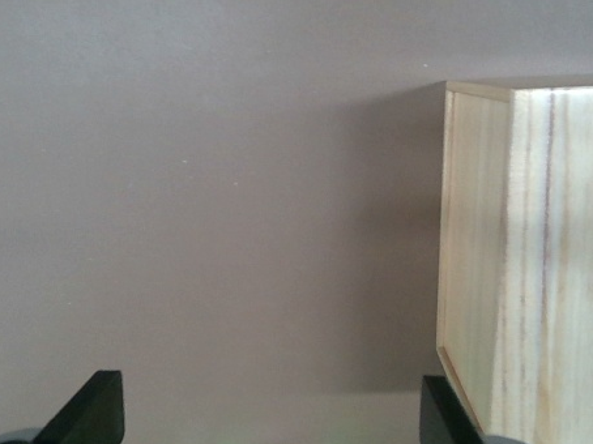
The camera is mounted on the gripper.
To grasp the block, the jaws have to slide right.
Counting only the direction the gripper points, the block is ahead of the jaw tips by 255 mm.
